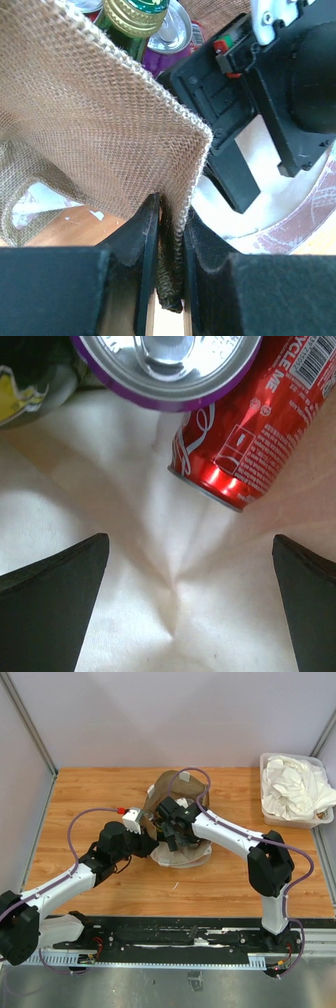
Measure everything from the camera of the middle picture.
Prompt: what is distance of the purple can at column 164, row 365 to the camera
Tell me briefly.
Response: 0.082 m, roughly.

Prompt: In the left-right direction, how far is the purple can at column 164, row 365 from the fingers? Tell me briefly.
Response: For the purple can at column 164, row 365: 0.004 m left.

